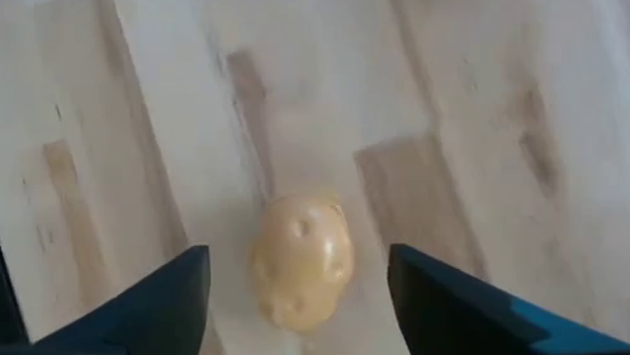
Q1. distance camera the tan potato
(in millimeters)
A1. 165

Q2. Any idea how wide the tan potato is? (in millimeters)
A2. 43

